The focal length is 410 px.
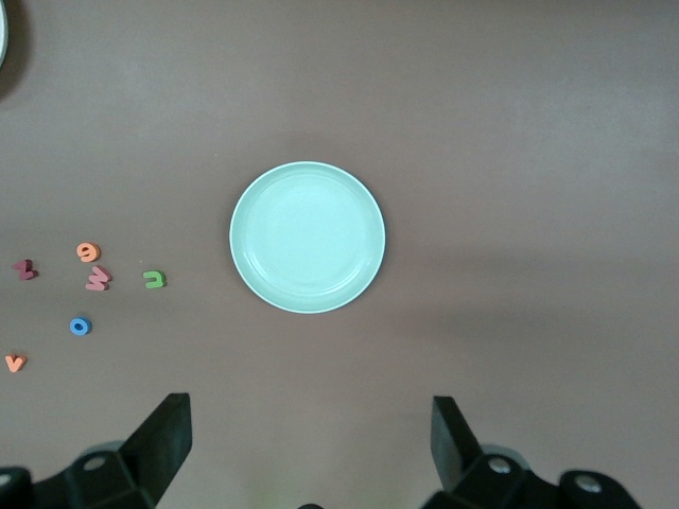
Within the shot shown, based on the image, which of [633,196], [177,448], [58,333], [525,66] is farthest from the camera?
[58,333]

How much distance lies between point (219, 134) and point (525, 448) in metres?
0.64

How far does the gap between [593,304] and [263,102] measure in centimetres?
53.0

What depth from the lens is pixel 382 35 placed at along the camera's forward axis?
0.50 meters

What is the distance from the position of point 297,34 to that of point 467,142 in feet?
0.82

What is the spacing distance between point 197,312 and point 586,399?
1.928ft

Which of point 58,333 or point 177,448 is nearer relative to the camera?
point 177,448

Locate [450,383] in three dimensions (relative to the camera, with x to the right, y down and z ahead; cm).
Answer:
(16.0, 18.8, 60.4)

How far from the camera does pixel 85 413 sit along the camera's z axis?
0.61 metres

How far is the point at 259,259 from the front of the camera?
55.0 centimetres

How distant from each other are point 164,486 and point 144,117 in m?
0.50

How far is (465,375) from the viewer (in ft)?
1.97

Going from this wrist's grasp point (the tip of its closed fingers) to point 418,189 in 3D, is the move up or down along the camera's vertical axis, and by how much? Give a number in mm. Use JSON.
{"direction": "up", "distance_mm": 148}

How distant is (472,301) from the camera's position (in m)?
0.58

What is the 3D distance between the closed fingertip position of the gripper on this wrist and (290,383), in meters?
0.46

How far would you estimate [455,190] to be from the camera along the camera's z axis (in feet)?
1.77

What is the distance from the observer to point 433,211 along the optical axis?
0.55 m

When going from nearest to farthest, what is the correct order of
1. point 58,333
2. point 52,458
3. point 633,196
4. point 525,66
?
point 525,66
point 633,196
point 58,333
point 52,458

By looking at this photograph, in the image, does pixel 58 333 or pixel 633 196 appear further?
pixel 58 333

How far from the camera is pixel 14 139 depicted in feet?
1.70

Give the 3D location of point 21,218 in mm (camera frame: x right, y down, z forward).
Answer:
(-427, -50, 542)

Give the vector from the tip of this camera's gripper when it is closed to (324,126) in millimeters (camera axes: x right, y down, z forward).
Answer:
(-12, -224, 356)

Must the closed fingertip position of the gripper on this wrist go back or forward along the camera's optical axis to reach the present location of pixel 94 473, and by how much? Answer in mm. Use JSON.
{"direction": "back", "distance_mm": 62}

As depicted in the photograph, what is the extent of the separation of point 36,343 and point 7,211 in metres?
0.19

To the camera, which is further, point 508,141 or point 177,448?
point 508,141

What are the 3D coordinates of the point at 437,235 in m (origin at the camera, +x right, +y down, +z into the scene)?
(0.129, -0.027, 0.554)

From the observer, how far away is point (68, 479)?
0.10m
